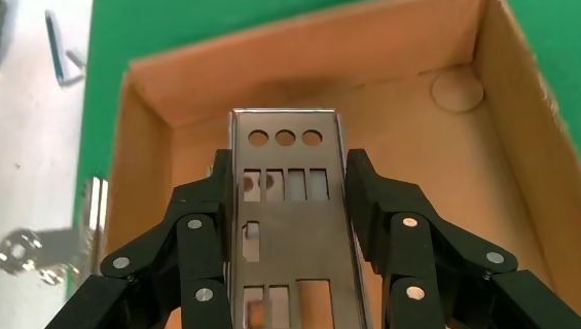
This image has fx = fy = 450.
From the lens, pixel <94, 147> is about twenty-seven centimetres away.
From the lens, the box floor at <419, 159> is about twenty-two centimetres away.
From the lens, the plate at <291, 242> is about fifteen centimetres away.
